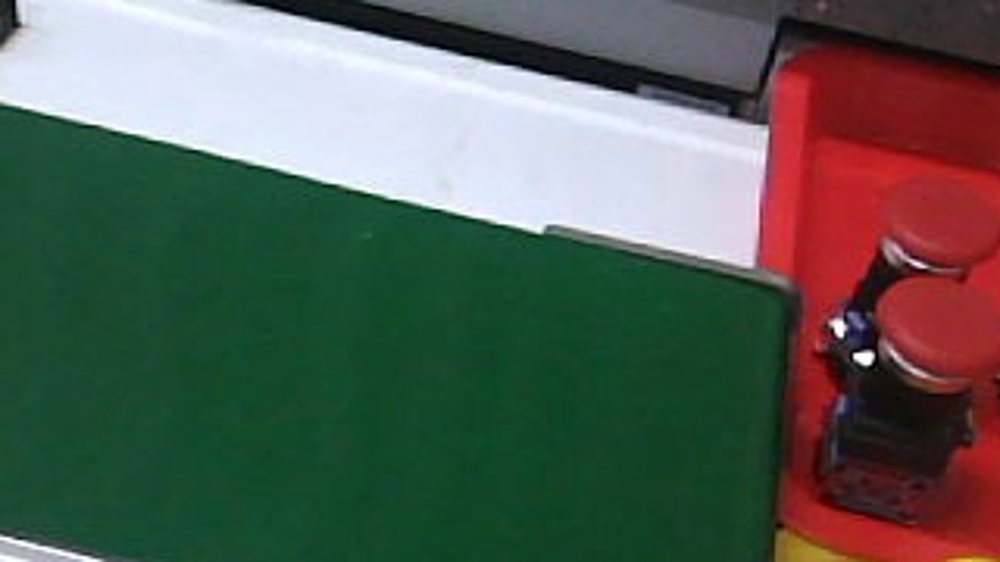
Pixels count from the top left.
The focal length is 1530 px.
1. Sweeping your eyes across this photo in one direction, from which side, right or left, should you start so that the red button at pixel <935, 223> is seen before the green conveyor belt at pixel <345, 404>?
Right
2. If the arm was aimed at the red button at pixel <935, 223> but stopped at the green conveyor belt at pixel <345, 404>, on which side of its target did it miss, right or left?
Left
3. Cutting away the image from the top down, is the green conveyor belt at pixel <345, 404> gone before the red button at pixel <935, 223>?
No
